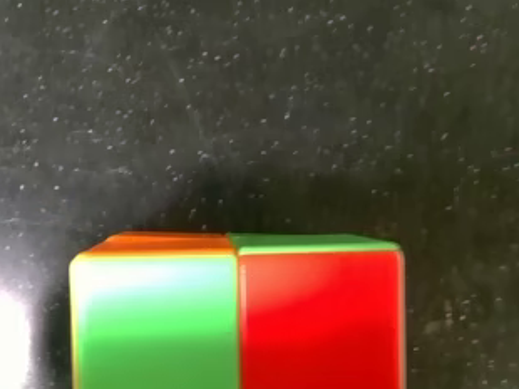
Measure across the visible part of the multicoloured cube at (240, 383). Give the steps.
Actual span ≈ 5.1 cm
Endpoints: (74, 383), (402, 383)
Span in pixels = 402 − 74 = 328 px
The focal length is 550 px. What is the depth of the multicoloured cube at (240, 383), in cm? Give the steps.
Distance from the camera = focal length × actual span ÷ span in pixels = 550 × 5.1 ÷ 328 = 8.6 cm
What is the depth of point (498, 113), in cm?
13.4
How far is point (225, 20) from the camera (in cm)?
13.3
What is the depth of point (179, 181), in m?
0.13
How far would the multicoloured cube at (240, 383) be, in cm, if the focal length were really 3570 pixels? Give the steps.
Distance from the camera = focal length × actual span ÷ span in pixels = 3570 × 5.1 ÷ 328 = 55.5 cm
